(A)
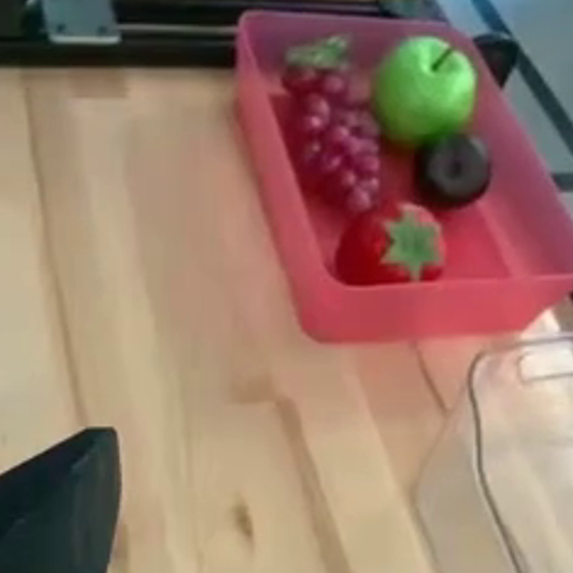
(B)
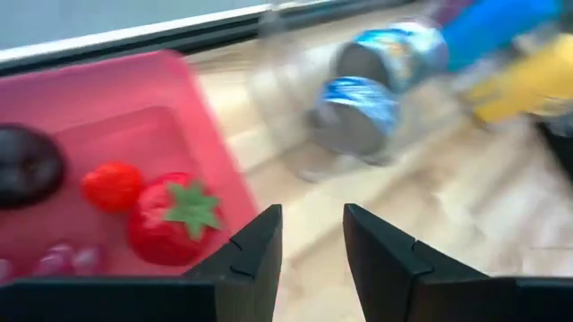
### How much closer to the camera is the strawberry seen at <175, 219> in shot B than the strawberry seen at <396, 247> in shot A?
11.4 inches

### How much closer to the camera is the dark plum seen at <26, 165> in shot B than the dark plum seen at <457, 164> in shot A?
15.2 inches

